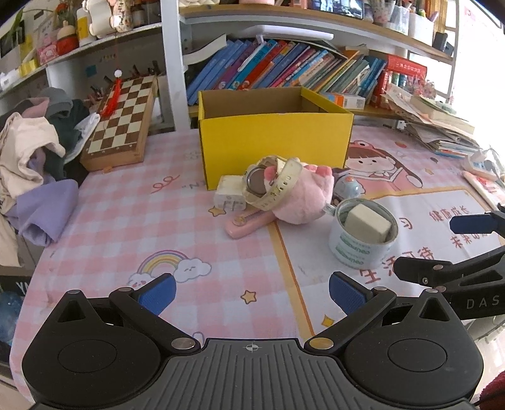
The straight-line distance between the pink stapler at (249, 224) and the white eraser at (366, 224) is 14 centimetres.
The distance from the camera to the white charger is 32 centimetres.
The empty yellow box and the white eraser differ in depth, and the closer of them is the white eraser.
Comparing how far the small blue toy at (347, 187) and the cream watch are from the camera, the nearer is the cream watch.
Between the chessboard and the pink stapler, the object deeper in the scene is the chessboard.
